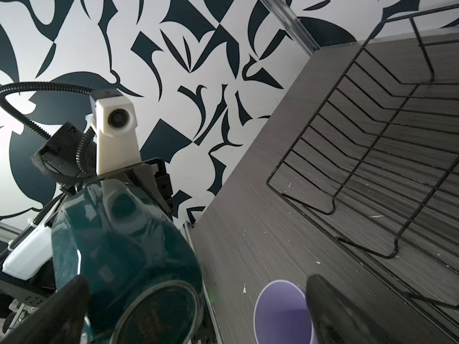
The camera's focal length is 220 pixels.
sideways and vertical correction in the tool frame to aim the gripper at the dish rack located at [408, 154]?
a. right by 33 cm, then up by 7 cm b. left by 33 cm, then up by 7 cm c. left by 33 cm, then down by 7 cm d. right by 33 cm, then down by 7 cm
d. right by 33 cm, then down by 7 cm
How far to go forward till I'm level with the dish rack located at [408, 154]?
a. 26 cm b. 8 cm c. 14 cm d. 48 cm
a. 26 cm
